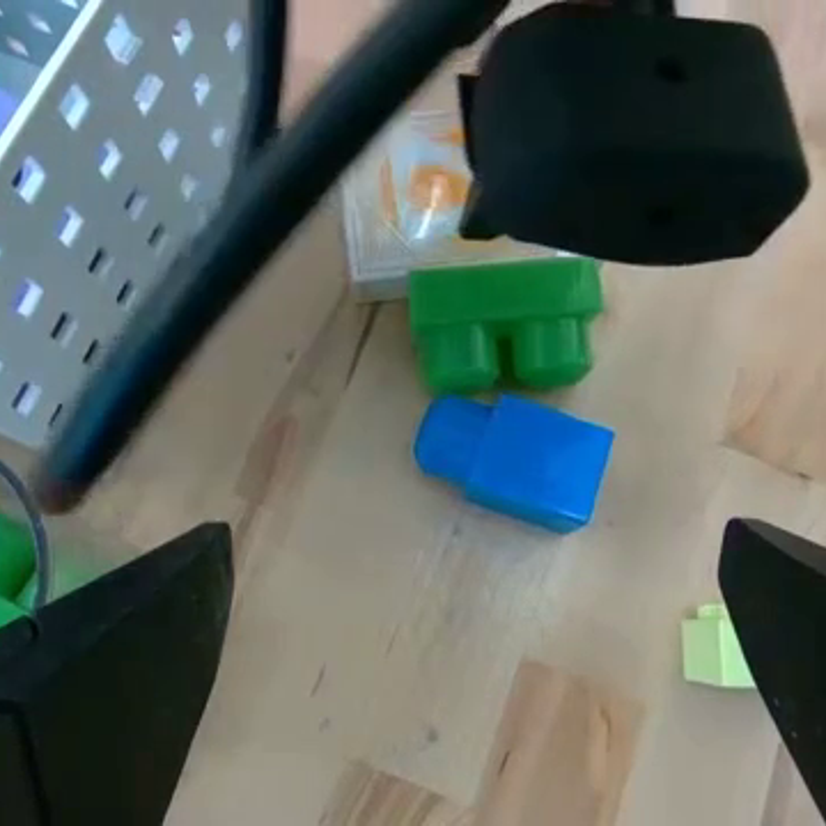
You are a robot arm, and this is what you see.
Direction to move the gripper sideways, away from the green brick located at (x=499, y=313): left.
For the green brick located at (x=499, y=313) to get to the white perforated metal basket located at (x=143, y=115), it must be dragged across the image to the left.
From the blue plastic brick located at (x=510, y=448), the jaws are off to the left as seen in the photo.
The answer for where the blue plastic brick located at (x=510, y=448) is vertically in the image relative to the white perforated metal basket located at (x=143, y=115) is down.
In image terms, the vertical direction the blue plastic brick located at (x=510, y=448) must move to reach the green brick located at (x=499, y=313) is up.
